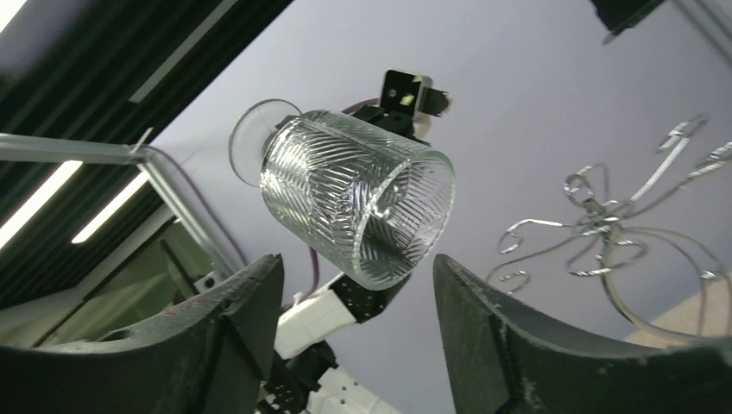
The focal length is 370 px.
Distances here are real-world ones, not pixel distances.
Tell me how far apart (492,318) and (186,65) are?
8.984 ft

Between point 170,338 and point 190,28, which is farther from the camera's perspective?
point 190,28

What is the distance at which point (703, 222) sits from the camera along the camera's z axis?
0.68 m

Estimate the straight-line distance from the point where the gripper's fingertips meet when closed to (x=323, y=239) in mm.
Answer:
21

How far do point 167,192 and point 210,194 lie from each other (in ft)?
0.30

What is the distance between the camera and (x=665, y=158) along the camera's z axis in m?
0.69

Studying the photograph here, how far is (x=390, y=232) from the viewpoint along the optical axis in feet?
0.60

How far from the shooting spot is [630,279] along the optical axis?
28.07 inches

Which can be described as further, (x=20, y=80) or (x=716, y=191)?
(x=20, y=80)

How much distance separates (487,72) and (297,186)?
2.215 ft

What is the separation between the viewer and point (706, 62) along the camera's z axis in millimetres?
658

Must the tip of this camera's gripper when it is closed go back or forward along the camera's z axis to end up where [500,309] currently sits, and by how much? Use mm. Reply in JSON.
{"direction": "back", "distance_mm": 60}

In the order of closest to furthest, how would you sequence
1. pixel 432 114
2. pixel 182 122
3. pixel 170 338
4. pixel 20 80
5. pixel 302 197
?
1. pixel 170 338
2. pixel 302 197
3. pixel 432 114
4. pixel 182 122
5. pixel 20 80

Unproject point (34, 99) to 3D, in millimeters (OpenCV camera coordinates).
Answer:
(-1628, -540, 1807)

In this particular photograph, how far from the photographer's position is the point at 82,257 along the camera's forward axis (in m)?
3.57

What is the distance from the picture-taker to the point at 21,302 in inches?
133.80

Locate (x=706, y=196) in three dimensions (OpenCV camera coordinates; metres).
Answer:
(0.625, -0.025, 0.677)

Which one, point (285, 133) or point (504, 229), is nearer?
point (285, 133)

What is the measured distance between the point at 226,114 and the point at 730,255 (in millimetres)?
1037

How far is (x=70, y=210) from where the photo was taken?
2870 mm

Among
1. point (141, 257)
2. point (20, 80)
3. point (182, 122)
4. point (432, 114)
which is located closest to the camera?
point (432, 114)

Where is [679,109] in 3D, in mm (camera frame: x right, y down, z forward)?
(573, -184, 673)

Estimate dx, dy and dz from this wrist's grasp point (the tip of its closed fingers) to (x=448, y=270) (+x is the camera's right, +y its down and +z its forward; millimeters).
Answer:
(31, 0, -24)

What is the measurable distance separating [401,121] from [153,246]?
4222 millimetres

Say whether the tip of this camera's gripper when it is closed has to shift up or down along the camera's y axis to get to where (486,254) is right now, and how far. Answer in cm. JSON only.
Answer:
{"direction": "down", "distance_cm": 7.2}

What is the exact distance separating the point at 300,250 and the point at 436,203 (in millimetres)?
677

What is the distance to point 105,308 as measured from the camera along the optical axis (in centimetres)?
399.5
